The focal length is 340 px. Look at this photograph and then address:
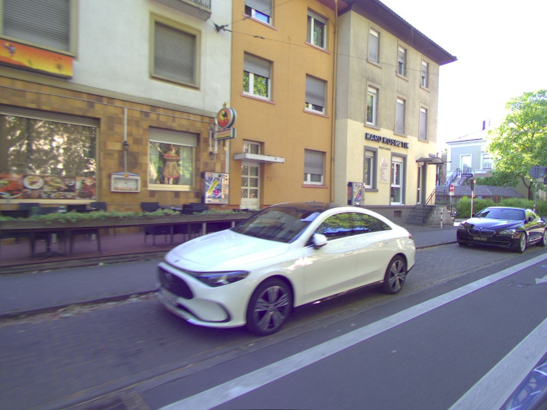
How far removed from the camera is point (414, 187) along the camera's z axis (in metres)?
19.2

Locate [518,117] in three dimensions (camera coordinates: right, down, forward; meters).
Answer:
(26.93, -9.25, 37.42)

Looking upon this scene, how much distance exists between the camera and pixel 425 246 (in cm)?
1077

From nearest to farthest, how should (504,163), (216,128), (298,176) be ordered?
(216,128)
(298,176)
(504,163)

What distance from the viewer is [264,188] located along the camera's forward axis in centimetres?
1311

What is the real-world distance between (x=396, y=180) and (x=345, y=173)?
4836mm

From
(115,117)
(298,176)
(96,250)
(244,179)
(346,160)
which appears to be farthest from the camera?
(346,160)

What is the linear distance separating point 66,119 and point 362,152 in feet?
38.8

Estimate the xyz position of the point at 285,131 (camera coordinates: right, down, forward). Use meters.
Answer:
(0.49, -2.89, 13.72)

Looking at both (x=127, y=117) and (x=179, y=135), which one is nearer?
(x=127, y=117)

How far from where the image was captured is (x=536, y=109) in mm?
37865

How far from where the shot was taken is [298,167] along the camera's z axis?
1425 cm

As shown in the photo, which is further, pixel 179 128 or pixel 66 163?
pixel 179 128

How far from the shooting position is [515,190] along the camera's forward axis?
3569 centimetres

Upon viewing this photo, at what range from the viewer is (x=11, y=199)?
8296 mm

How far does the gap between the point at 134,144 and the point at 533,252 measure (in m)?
12.5

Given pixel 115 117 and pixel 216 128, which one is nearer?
pixel 115 117

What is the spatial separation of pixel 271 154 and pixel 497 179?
1426 inches

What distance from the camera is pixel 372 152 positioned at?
16.6m

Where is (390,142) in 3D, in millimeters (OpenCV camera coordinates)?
(6037, -3098, 17424)

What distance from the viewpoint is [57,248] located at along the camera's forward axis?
7021mm

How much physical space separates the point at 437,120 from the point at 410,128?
3.38m

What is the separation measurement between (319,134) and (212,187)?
607cm
